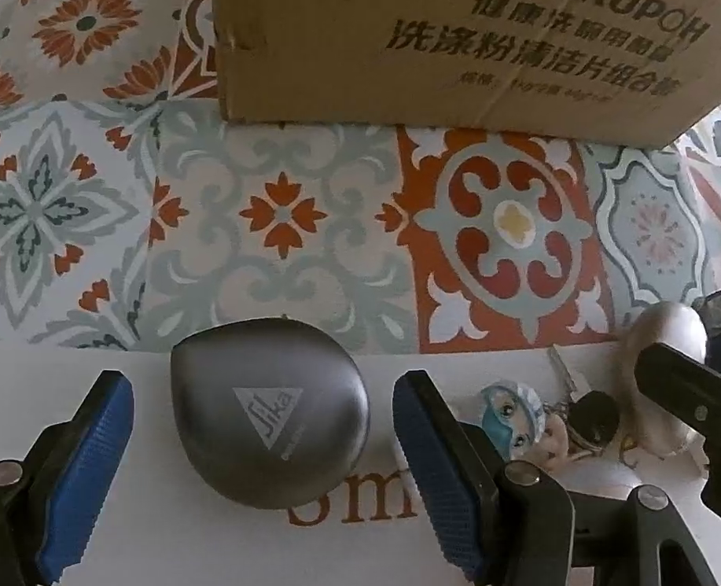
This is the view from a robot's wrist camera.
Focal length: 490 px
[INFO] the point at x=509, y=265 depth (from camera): 18.2 cm
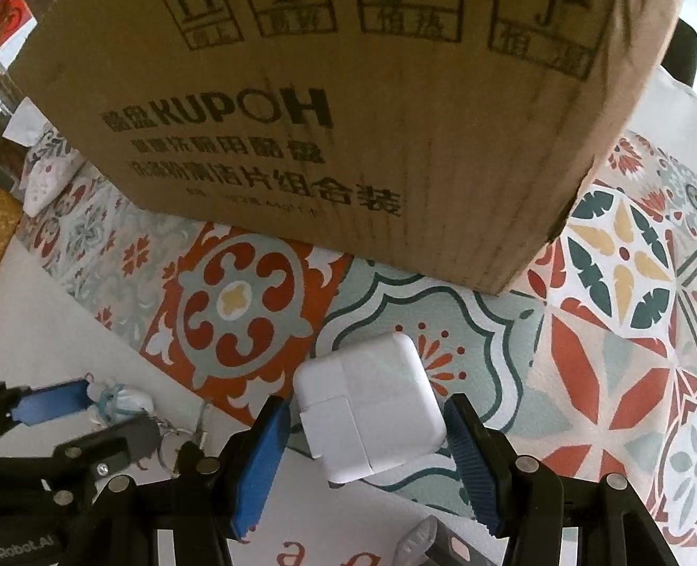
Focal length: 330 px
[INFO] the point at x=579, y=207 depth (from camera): 14.5 cm
